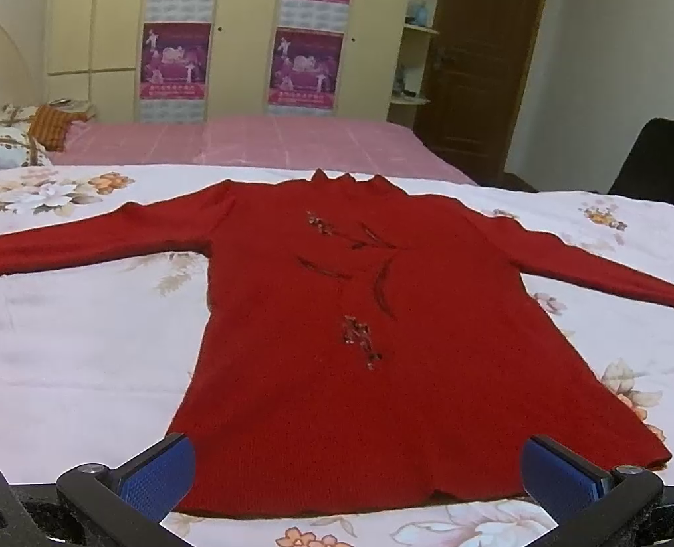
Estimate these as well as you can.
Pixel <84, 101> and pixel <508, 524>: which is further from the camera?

pixel <84, 101>

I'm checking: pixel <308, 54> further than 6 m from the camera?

no

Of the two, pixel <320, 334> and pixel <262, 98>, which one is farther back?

pixel <262, 98>

